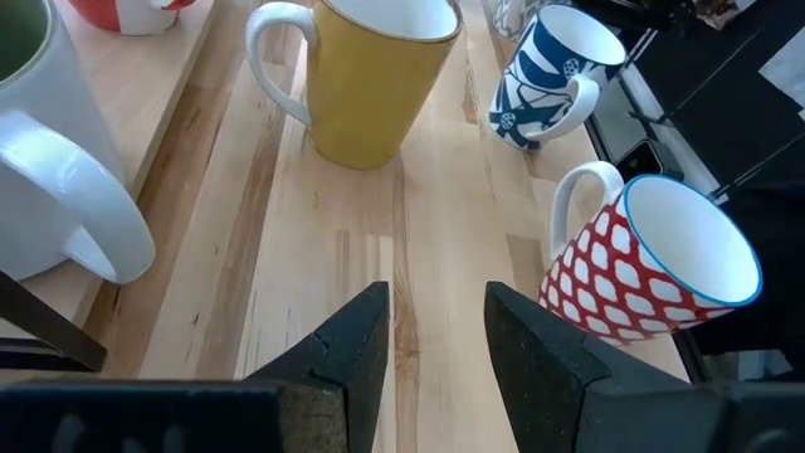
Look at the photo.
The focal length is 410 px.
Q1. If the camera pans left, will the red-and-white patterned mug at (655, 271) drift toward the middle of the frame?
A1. no

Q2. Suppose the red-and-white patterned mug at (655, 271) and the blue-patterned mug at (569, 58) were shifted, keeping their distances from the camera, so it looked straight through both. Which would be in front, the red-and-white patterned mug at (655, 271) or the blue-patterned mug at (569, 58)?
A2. the red-and-white patterned mug

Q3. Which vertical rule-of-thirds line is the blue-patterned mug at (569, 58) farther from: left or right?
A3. left

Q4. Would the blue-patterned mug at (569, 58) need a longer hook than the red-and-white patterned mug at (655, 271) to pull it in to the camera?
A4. yes

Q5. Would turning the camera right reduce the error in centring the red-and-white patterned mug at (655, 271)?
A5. yes

